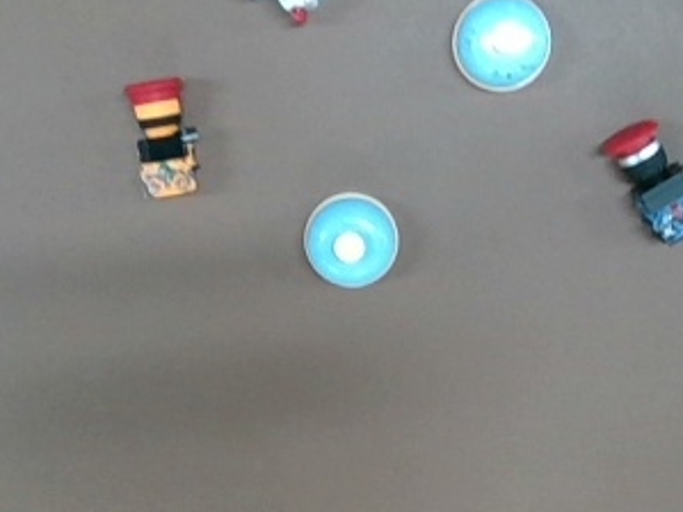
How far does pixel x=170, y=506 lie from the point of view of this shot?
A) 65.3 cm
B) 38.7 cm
A)
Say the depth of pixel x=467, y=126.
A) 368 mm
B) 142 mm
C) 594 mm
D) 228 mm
C)
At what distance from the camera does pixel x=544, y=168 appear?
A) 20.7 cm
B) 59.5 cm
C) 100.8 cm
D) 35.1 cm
B)
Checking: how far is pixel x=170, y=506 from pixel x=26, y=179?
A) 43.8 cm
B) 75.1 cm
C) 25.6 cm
C)
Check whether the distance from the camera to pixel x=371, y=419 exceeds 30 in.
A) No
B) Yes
A)
